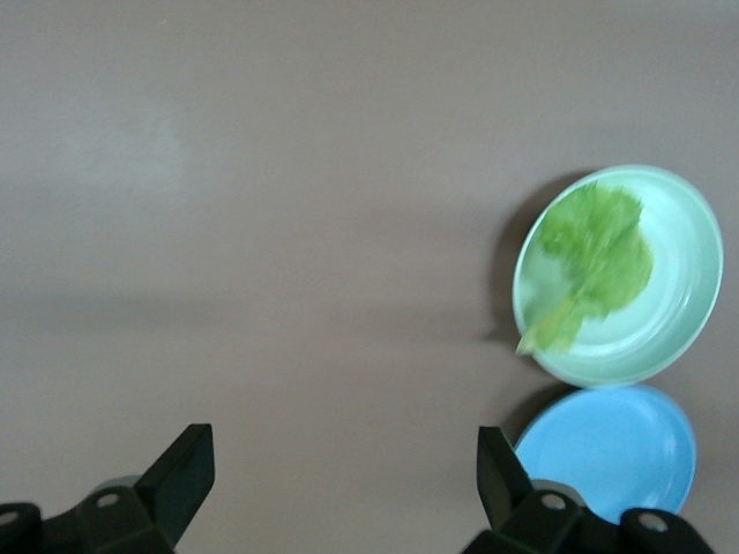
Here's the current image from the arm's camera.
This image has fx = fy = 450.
<question>What is the lettuce's position relative to the fingertips, in the tool frame? Tell me briefly.</question>
<answer>That's 0.197 m right, 0.087 m up and 0.230 m forward.</answer>
<question>Left/right offset of the blue plate seen at <619, 444> with respect to the end effector? Tell me briefly.</question>
<answer>Around 0.259 m right.</answer>
<question>What's the camera depth reading for the blue plate seen at <619, 444>? Tell me briefly.</question>
<answer>0.449 m.</answer>
